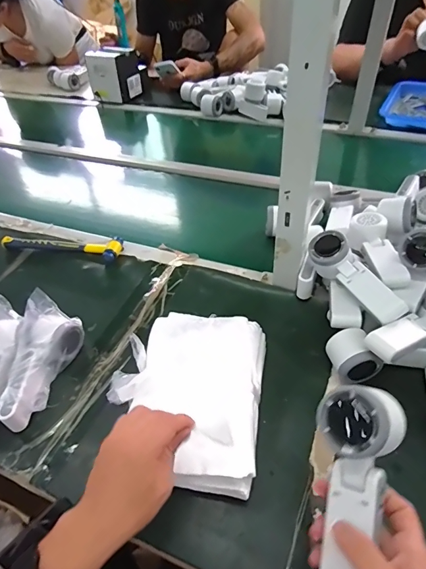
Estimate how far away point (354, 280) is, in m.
0.519
